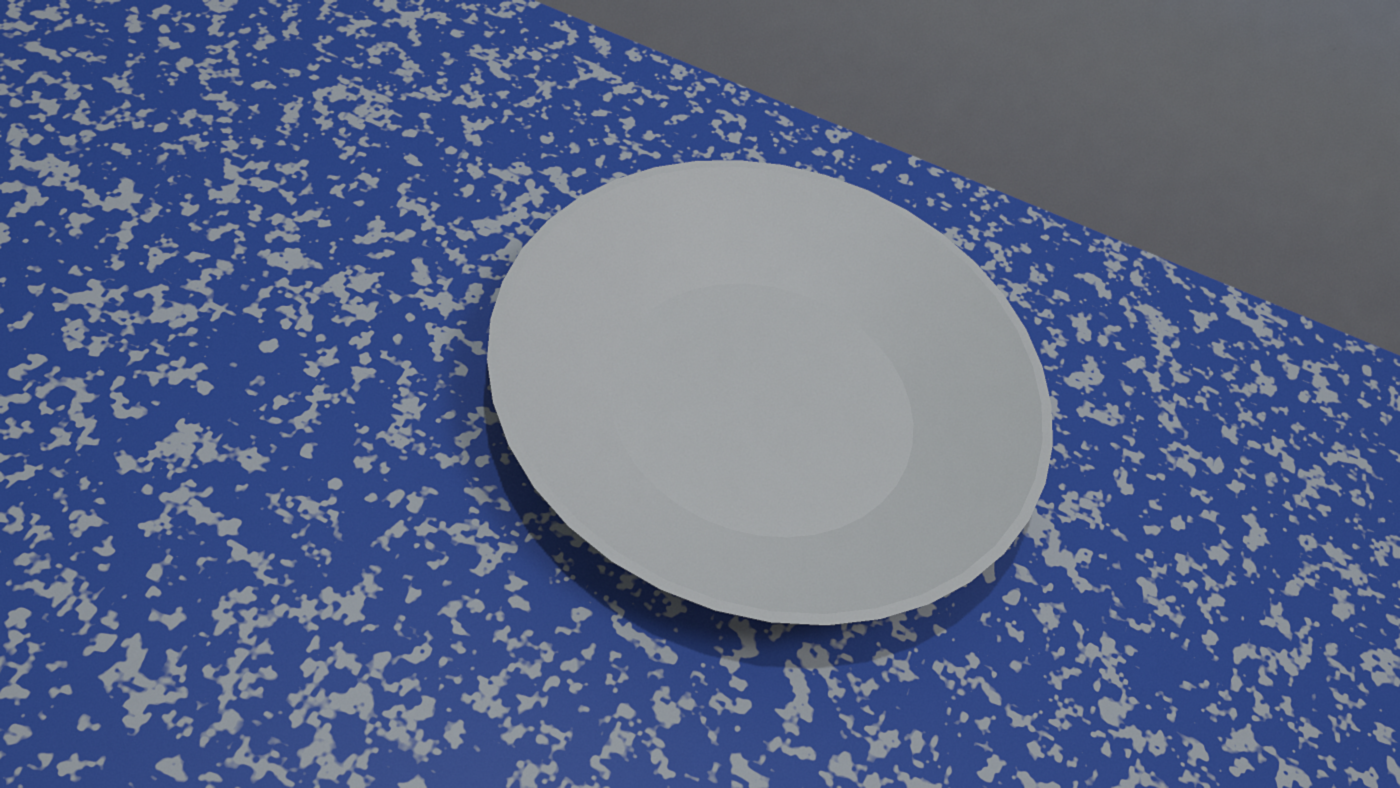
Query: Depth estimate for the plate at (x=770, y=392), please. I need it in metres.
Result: Around 0.383 m
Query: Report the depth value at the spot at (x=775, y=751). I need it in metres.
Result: Around 0.322 m
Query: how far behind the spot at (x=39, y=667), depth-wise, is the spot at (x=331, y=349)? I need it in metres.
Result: Around 0.067 m
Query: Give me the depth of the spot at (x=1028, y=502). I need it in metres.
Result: Around 0.352 m
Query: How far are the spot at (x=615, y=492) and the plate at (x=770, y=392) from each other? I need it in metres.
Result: Around 0.063 m
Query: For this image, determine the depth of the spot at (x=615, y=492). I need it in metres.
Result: Around 0.345 m
